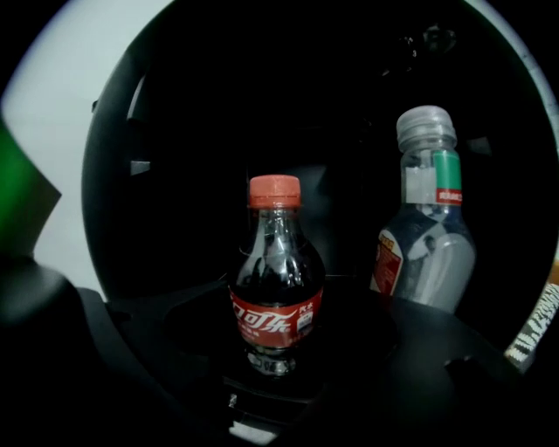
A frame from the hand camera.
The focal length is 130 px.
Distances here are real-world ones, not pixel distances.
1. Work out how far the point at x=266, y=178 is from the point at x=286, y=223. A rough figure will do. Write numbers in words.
twenty-nine millimetres
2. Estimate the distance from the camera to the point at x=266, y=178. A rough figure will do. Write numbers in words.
seventy-six millimetres
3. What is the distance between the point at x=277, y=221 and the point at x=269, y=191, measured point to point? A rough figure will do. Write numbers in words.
eighteen millimetres
